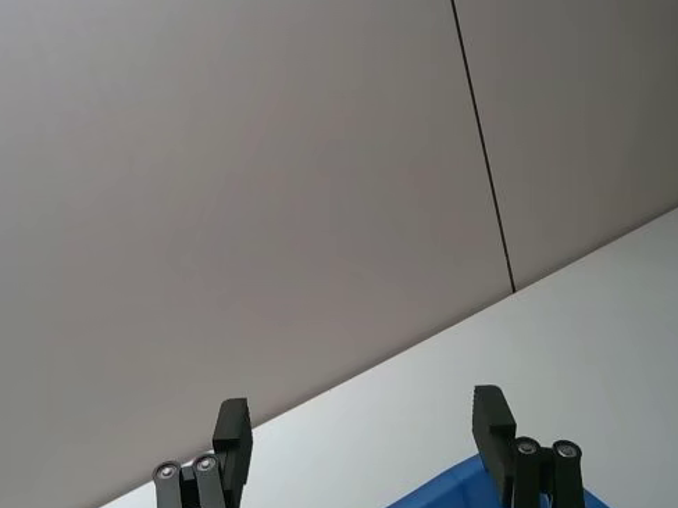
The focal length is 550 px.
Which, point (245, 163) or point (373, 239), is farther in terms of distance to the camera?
point (373, 239)

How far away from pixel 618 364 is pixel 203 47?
482 millimetres

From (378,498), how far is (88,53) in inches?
17.39

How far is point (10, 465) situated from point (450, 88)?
57.4cm

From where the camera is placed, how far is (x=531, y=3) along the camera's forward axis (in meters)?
0.614

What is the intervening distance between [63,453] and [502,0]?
0.650 m

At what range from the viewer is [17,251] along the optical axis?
462mm

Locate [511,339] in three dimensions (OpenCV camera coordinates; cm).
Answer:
(18.7, 9.2, 59.9)

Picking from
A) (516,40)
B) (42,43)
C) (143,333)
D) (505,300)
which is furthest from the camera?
(505,300)

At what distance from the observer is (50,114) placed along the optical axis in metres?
0.450

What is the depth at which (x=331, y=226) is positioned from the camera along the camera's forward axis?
57.7 cm

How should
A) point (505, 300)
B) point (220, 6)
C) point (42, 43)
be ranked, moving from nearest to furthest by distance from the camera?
point (42, 43) < point (220, 6) < point (505, 300)

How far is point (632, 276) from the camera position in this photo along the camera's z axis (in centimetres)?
64.3

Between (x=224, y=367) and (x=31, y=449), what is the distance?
18.6 centimetres

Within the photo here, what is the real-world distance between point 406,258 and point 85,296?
1.097ft

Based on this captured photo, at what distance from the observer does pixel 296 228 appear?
56.2cm

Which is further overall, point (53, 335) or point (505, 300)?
point (505, 300)

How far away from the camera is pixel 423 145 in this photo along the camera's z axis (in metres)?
0.600

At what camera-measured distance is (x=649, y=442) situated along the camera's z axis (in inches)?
16.81

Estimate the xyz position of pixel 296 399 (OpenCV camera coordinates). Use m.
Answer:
(-0.047, 0.158, 0.607)

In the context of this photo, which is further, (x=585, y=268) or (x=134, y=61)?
(x=585, y=268)

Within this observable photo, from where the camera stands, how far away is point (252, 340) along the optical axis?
1.867 feet

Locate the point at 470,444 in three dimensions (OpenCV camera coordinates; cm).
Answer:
(11.2, 16.3, 47.7)
